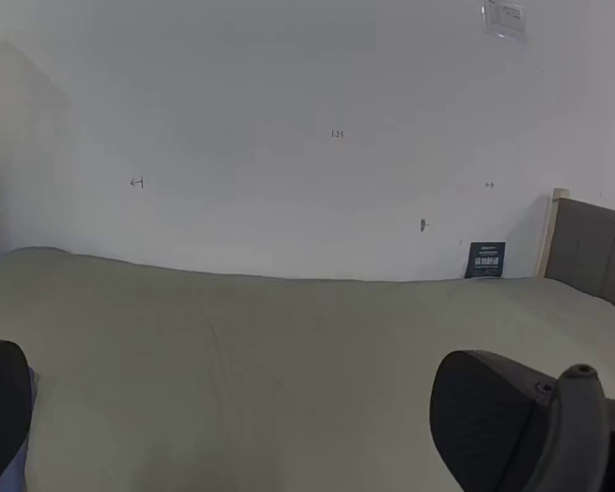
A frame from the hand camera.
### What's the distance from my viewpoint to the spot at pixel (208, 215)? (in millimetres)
About 1109 mm.

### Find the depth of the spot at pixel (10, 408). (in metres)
I'd say 0.064 m.

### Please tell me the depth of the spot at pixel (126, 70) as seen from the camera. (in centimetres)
I'd estimate 93.0 cm.

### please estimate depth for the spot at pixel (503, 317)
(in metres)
I'd estimate 0.942 m.

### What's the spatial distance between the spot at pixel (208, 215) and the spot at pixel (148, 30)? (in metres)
0.644 m

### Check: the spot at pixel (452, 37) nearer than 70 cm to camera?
No

